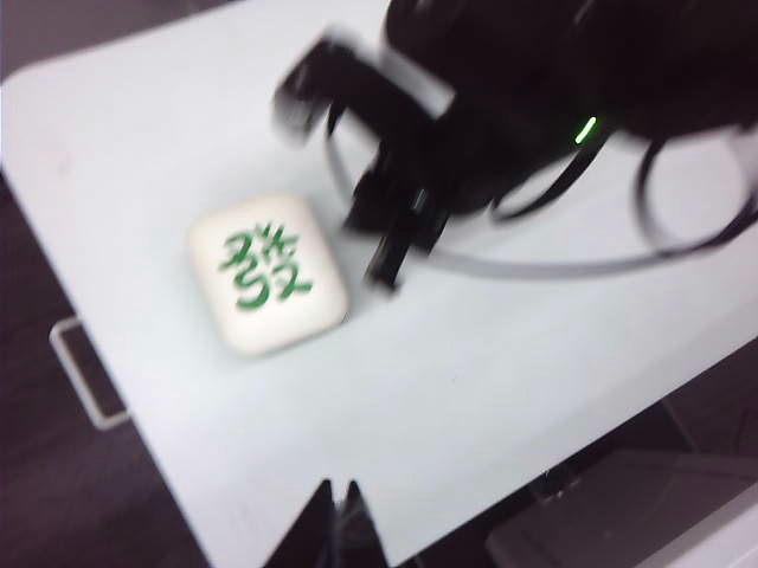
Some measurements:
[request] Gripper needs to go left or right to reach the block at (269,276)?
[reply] left
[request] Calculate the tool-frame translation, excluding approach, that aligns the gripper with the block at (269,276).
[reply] 6.7 centimeters left / 7.8 centimeters down.
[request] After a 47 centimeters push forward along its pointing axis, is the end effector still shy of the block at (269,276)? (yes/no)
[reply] No.
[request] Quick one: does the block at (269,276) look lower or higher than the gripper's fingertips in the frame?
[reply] Higher.
